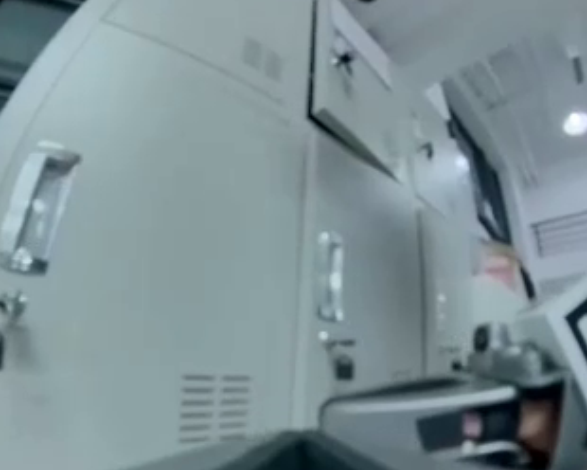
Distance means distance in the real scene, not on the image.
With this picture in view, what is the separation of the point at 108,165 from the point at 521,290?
6.300 feet

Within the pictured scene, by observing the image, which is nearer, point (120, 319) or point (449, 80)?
point (120, 319)

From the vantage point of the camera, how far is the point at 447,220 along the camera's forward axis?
2.127 feet

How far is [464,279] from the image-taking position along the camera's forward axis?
2.078ft

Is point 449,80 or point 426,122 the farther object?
point 449,80

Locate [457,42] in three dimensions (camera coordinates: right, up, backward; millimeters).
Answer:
(851, 1063, -1307)

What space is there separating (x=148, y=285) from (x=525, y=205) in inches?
291.26

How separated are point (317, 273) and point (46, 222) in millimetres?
263

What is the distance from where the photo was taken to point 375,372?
34.2 cm

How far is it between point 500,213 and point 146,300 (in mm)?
6047

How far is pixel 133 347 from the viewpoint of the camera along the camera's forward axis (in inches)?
7.67

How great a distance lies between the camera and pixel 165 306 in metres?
0.221

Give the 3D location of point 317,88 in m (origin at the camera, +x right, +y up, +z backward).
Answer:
(0.035, 0.225, -0.423)

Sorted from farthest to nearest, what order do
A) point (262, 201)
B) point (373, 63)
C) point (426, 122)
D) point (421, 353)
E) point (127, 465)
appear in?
1. point (426, 122)
2. point (373, 63)
3. point (421, 353)
4. point (262, 201)
5. point (127, 465)

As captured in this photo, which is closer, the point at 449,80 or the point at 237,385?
the point at 237,385

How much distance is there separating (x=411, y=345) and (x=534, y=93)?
5918 millimetres

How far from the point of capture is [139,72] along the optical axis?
270mm

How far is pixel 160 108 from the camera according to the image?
27.3 centimetres

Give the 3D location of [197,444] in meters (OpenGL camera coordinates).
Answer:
(-0.084, -0.175, -0.195)

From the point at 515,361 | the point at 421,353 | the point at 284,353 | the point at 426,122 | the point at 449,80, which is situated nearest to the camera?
the point at 515,361

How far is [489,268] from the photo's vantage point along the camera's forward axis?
0.937 meters

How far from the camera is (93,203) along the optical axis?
0.211 metres
